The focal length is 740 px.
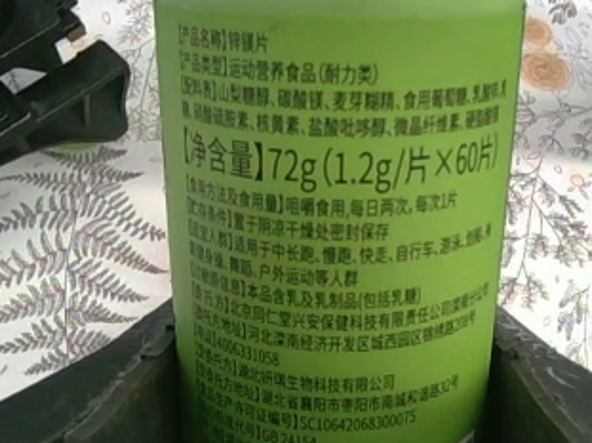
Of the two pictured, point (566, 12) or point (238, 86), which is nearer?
point (238, 86)

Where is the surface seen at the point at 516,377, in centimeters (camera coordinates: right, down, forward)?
(3.1, 2.2, 10.1)

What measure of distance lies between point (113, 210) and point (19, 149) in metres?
0.070

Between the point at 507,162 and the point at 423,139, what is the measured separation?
0.061 feet

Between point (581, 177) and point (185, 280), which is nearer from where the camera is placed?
point (185, 280)

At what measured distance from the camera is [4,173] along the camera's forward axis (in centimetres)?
42.7

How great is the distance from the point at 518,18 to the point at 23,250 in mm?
356

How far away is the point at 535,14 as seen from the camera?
54.7cm

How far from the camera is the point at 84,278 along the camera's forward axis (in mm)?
394

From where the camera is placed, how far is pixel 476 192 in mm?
92

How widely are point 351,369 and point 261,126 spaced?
0.033m

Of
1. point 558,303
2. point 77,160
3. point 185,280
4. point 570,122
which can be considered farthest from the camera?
point 570,122

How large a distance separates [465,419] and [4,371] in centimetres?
30.7

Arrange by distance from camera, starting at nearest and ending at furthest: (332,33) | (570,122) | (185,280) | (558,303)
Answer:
(332,33), (185,280), (558,303), (570,122)

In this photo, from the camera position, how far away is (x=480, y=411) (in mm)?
112

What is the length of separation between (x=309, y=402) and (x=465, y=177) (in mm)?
35

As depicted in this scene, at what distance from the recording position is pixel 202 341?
0.102m

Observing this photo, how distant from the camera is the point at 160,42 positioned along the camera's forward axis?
0.310ft

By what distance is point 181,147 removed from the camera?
0.095 meters

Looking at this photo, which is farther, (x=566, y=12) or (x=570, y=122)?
(x=566, y=12)

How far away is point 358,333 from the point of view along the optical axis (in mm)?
92

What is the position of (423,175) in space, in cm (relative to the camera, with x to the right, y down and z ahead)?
(1.5, -0.5, 8.6)

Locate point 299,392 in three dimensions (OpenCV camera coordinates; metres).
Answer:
(0.001, 0.022, 0.095)
